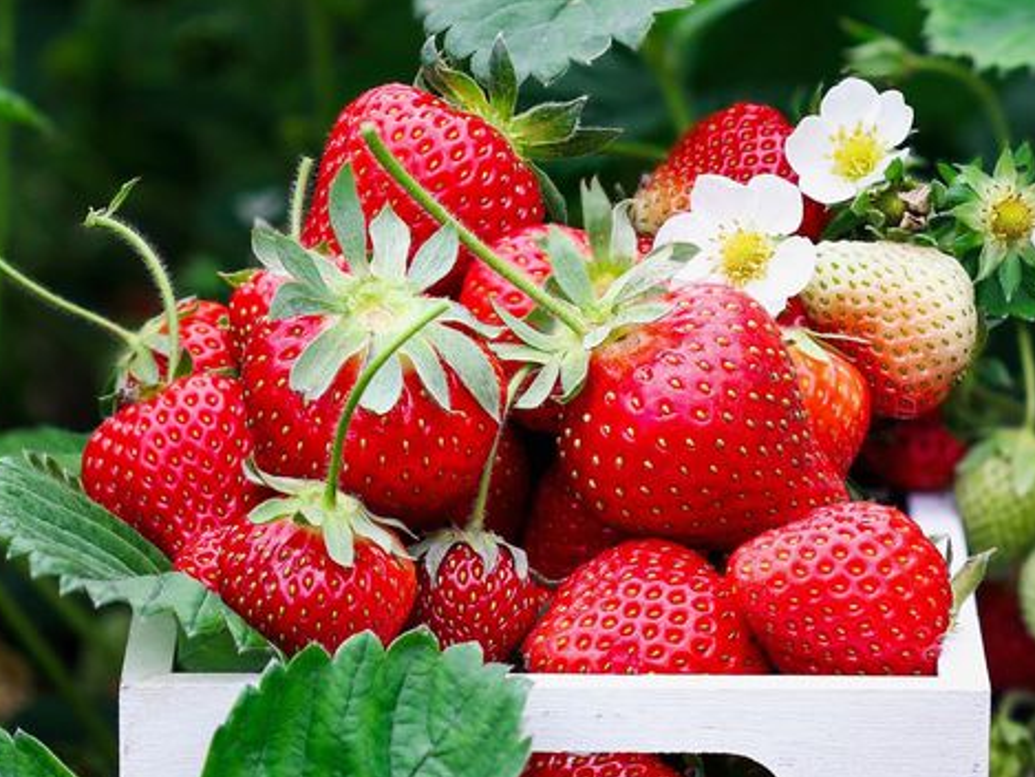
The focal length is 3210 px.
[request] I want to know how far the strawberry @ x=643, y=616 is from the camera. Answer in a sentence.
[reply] The camera sees the strawberry @ x=643, y=616 at a depth of 509 millimetres.
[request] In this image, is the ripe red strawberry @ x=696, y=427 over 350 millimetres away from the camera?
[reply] Yep.
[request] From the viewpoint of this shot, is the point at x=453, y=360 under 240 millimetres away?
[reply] Nope.
